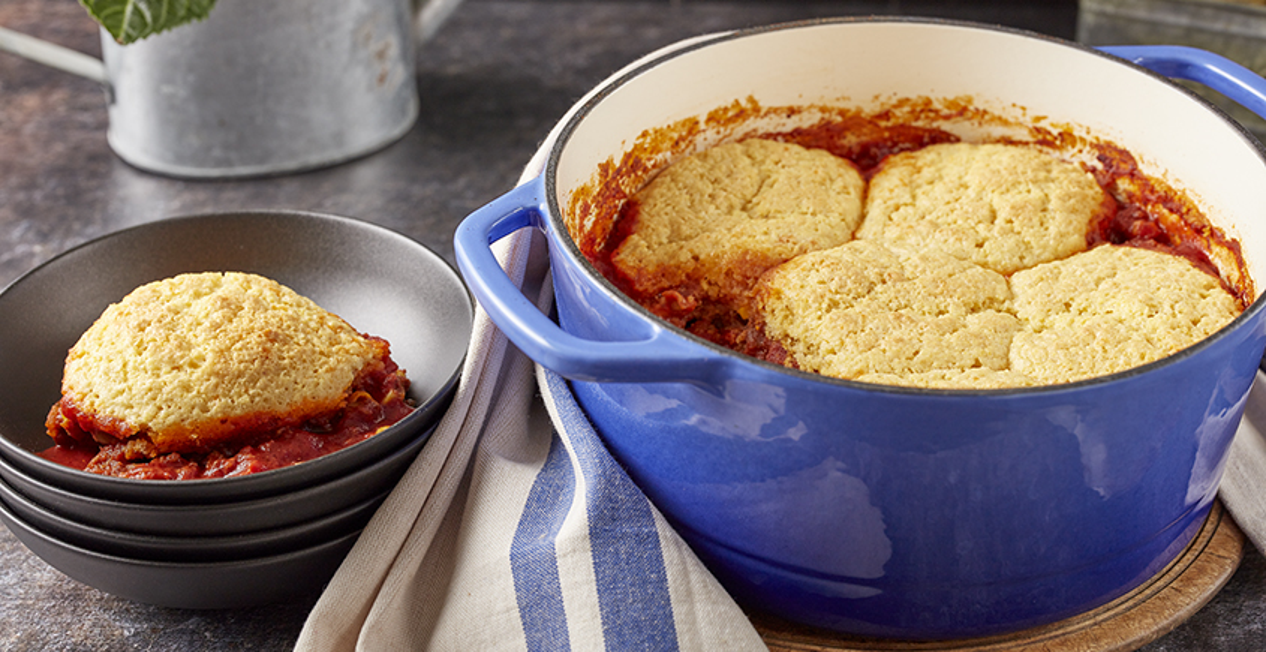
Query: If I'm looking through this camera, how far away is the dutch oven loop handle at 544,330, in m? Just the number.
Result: 0.566
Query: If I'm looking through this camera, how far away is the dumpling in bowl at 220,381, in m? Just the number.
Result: 0.635
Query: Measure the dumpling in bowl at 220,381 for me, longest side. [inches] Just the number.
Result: 5.0
